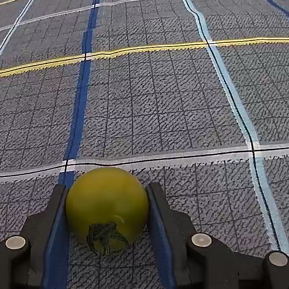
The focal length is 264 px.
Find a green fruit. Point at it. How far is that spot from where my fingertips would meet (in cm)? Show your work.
Where the fingertips would meet: pixel (109, 197), depth ≈ 12.9 cm
Green fruit: pixel (106, 209), depth ≈ 9.7 cm
Forward = object depth - fingertip depth = 9.7 - 12.9 = -3.2 cm
Right of the fingertips ≈ -0.1 cm
Down from the fingertips ≈ -0.4 cm
Total distance = √(forward² + right² + down²) = √((-3.2)² + (-0.1)² + (-0.4)²) = 3.2 cm
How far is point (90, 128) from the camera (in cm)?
16.4
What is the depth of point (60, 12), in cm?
29.3
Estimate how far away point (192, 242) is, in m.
0.07
